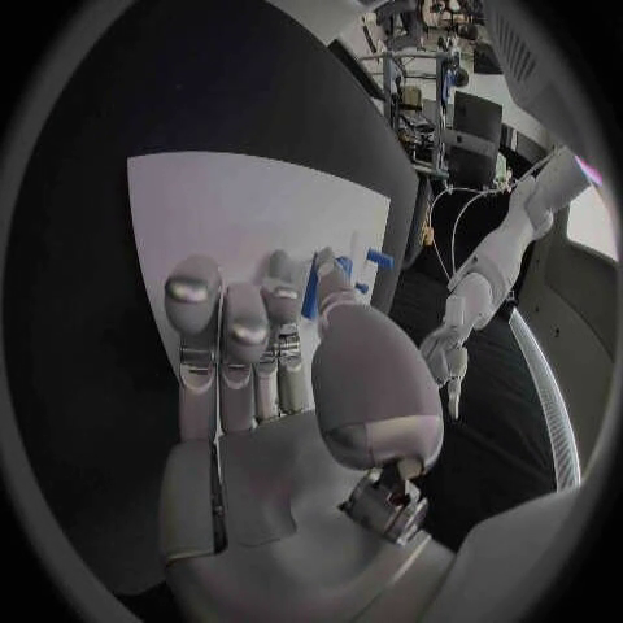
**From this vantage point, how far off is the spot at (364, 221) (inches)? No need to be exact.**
9 in

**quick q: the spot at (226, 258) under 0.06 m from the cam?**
no

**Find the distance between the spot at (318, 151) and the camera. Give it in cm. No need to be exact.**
13 cm

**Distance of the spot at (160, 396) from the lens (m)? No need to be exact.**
0.09 m

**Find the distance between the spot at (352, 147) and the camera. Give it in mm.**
164 mm

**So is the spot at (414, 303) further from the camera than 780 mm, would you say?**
yes

